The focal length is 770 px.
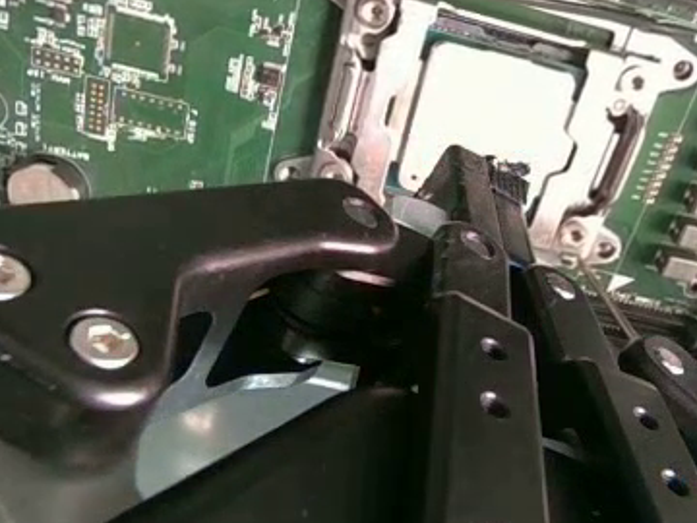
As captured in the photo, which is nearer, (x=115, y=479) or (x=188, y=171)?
(x=115, y=479)

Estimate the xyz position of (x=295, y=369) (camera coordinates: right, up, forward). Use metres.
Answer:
(-0.008, -0.016, 0.114)

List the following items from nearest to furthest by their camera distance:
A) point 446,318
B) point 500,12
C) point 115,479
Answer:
point 115,479, point 446,318, point 500,12

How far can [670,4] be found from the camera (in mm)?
184

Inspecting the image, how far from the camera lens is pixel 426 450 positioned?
0.077 meters

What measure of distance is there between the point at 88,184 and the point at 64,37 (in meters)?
0.040

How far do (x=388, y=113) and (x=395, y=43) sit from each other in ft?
0.061

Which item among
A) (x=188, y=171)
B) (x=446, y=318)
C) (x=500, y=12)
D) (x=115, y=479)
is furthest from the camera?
(x=188, y=171)

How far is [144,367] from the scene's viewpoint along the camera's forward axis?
7.5cm

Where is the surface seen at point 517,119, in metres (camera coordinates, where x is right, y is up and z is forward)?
(0.044, 0.037, 0.196)

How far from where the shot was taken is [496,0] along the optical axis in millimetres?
188

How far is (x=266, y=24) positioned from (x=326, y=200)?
3.92 inches

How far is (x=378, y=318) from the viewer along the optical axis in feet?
0.374

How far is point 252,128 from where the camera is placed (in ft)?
0.699

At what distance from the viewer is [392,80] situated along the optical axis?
19.5 centimetres

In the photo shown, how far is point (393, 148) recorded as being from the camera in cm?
20.5

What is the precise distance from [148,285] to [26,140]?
0.515 ft

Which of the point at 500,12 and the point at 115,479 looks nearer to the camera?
the point at 115,479

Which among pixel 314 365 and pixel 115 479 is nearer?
pixel 115 479

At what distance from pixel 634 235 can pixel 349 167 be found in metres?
0.086

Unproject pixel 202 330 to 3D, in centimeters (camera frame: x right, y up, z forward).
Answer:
(-1.8, -0.8, 9.7)

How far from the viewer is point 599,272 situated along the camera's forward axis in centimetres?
22.6
